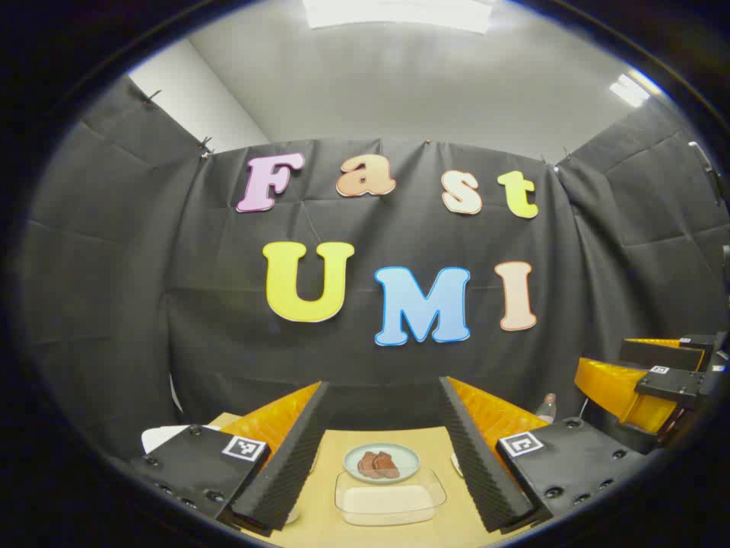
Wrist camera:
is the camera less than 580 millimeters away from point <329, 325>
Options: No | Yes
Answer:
No
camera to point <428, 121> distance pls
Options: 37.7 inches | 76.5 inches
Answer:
76.5 inches
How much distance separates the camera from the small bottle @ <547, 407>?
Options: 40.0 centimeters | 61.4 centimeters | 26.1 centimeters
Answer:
40.0 centimeters
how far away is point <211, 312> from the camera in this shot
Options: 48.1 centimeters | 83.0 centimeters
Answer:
83.0 centimeters
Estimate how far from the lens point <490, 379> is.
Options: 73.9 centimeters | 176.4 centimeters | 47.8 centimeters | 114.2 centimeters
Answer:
73.9 centimeters
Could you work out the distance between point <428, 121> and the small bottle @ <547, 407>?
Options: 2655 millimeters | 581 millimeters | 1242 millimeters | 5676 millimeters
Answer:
2655 millimeters
